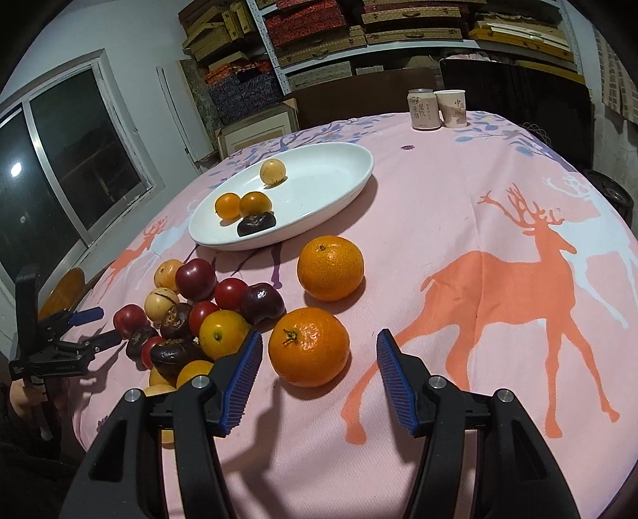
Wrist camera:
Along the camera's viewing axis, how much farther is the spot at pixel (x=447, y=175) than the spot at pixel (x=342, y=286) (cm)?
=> 10.0 cm
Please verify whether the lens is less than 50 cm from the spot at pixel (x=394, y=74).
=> nope
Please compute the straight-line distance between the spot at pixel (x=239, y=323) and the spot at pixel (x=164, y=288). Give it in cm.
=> 12.3 cm
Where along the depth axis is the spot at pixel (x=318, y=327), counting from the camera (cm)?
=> 11.9 cm
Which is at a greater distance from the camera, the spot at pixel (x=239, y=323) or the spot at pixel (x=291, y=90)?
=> the spot at pixel (x=291, y=90)
